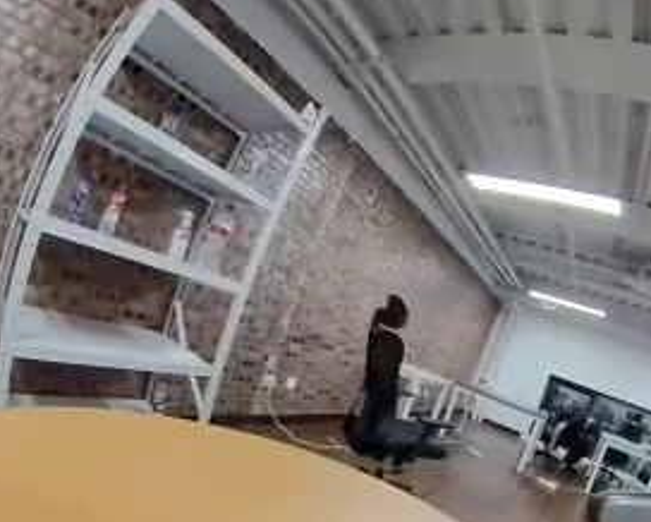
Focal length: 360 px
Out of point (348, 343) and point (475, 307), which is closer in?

point (348, 343)

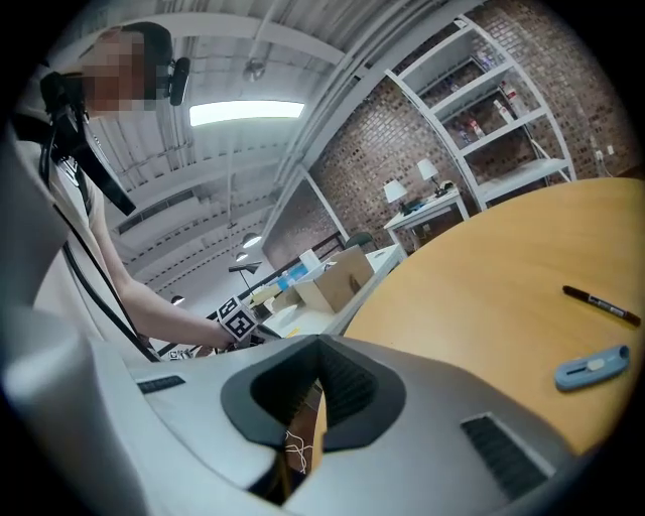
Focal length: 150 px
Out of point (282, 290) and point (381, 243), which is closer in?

point (282, 290)

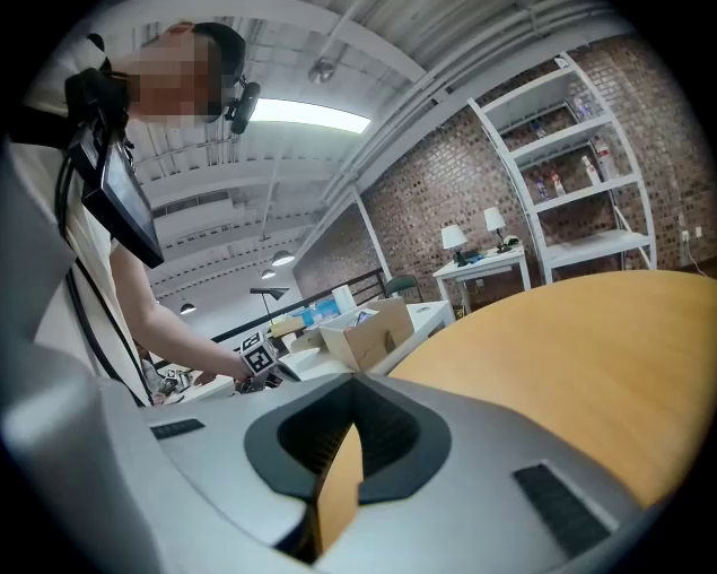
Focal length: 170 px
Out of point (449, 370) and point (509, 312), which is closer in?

point (449, 370)

